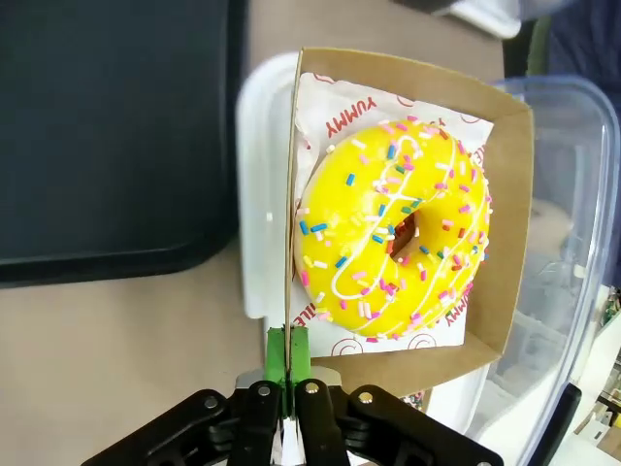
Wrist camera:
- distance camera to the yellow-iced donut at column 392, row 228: 12 cm
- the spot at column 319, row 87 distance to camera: 12 cm
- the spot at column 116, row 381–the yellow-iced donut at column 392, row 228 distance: 24 cm
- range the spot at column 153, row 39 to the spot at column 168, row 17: 2 cm
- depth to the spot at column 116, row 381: 23 cm
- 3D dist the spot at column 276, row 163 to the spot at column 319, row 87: 12 cm
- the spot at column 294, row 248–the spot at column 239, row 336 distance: 17 cm
